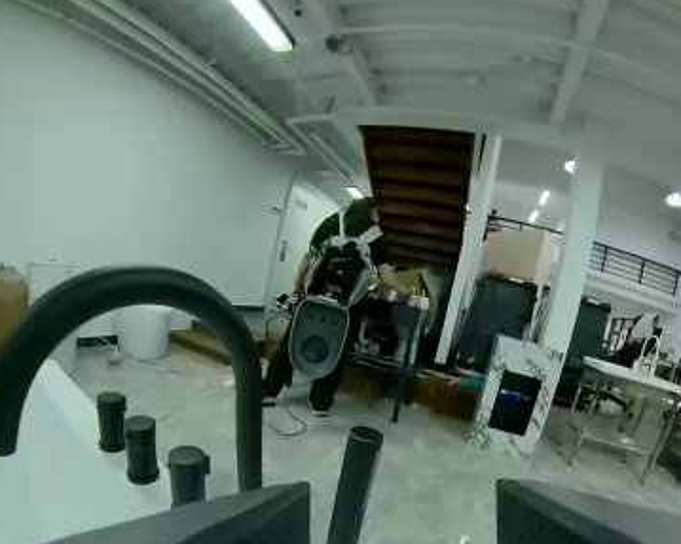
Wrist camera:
> What's the z-distance of the surface at (444,423) from the camera?
1.87 m
> Work out whether the surface at (313,311) or the surface at (368,91) is the more distant one.
the surface at (368,91)
> Quick one: the surface at (370,501) or the surface at (425,433), which is farther out from the camera?
the surface at (425,433)
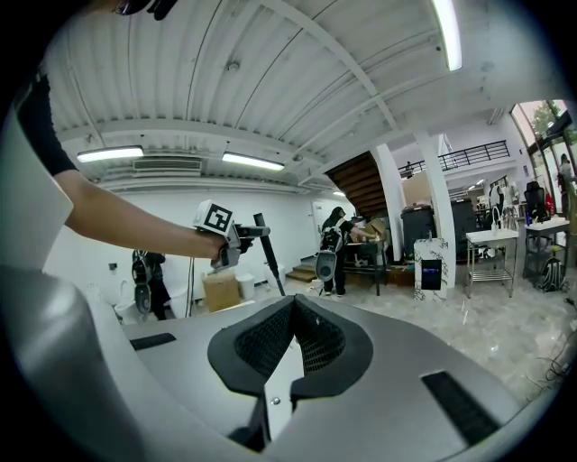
> What's the z-distance of the surface at (321,170) from the camera?
3.16 m
> Work out whether the surface at (342,293) or the surface at (312,193) is the more distant one.
the surface at (312,193)
> Quick one: the surface at (372,304) or the surface at (280,149), which is farther out from the camera?
the surface at (280,149)
